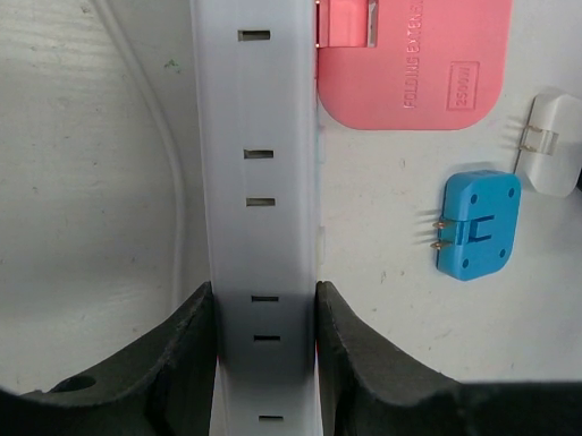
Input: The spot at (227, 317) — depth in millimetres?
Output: around 125 mm
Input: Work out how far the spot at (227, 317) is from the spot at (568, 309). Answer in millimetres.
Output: around 369 mm
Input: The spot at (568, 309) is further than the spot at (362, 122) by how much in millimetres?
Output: around 245 mm
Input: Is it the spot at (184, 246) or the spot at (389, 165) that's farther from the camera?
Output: the spot at (389, 165)
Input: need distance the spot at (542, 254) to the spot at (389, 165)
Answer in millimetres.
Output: around 183 mm
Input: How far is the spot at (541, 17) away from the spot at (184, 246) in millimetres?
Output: around 254 mm
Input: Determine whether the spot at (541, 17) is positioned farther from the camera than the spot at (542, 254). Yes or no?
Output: no
